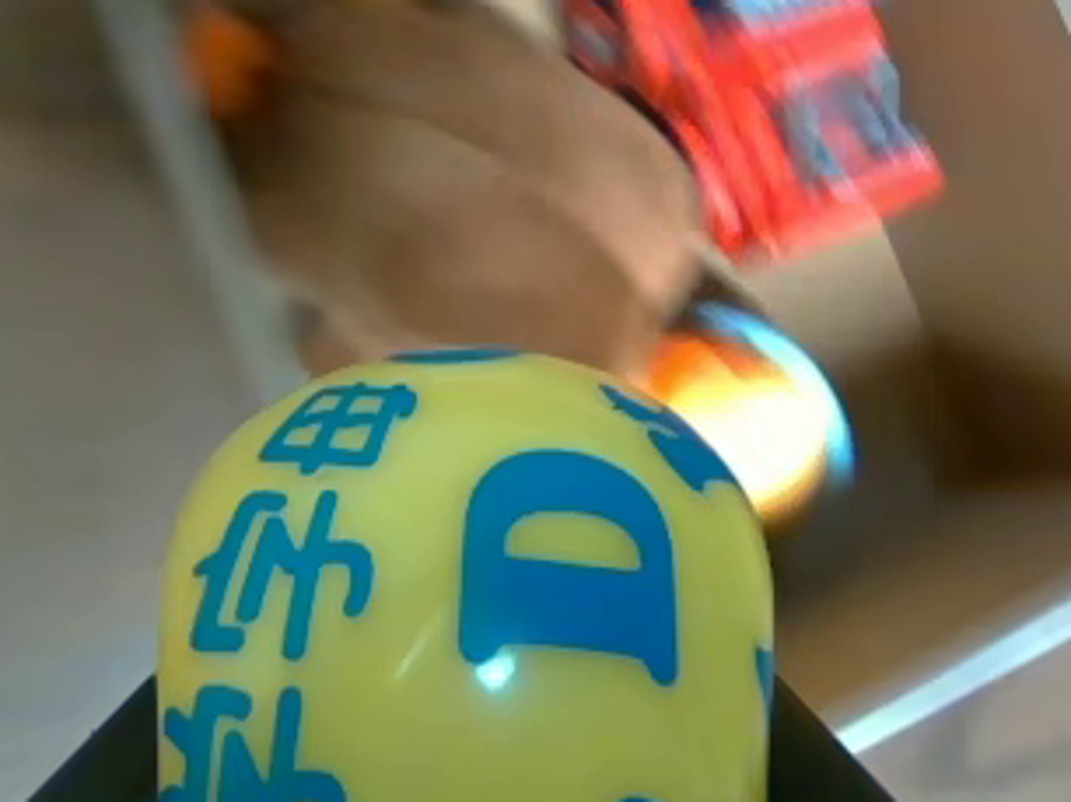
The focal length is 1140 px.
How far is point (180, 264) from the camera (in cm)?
28.8
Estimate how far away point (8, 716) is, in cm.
26.7
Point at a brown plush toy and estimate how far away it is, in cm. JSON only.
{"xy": [470, 194], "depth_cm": 21.5}
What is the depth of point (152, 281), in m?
0.286
